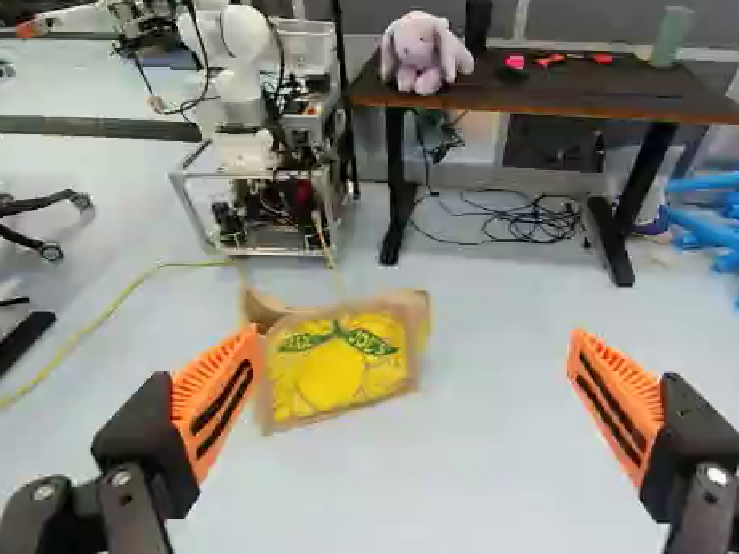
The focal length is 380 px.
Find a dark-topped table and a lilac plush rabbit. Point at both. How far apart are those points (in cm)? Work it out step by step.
Dark-topped table: pixel (593, 95), depth ≈ 107.9 cm
Lilac plush rabbit: pixel (420, 55), depth ≈ 100.2 cm
Gap across the image ≈ 49.4 cm
Depth gap = 107.9 − 100.2 = 7.7 cm
Distance = √(gap across the image² + depth gap²) = √(49.4² + 7.7²) = 50.0 cm
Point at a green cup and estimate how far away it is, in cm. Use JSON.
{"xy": [672, 37], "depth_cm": 122.0}
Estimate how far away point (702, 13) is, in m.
1.331
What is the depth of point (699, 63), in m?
1.435
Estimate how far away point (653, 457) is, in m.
0.116
